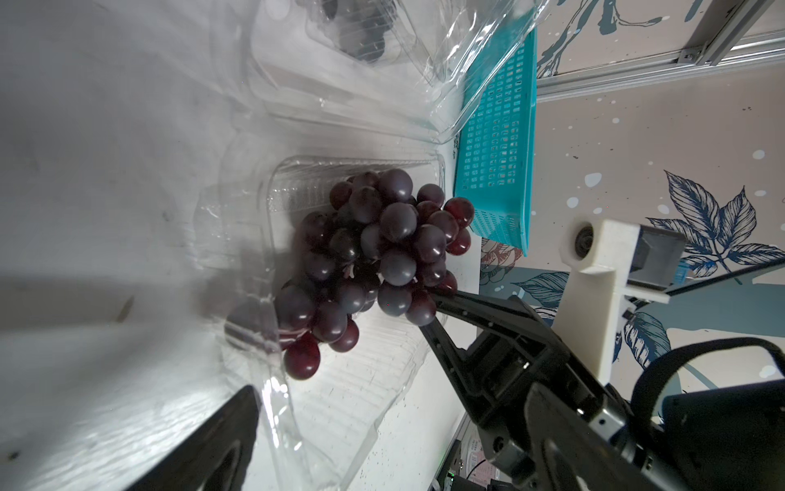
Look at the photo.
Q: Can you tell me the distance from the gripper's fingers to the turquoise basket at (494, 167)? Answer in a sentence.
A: Right now, the turquoise basket is 37.3 centimetres from the gripper tips.
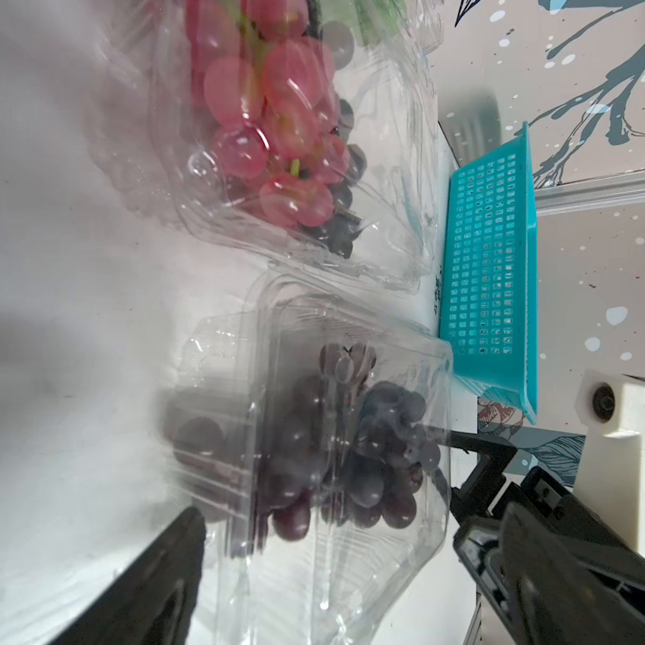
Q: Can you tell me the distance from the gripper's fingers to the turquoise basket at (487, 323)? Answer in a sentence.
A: Right now, the turquoise basket is 37.2 centimetres from the gripper tips.
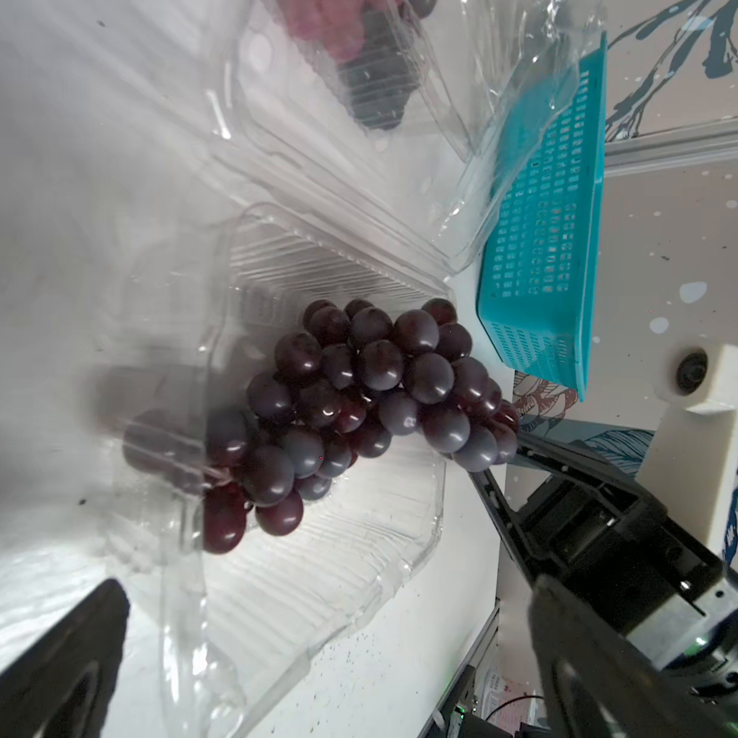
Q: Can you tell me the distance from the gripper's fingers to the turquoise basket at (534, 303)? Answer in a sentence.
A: Right now, the turquoise basket is 40.4 centimetres from the gripper tips.
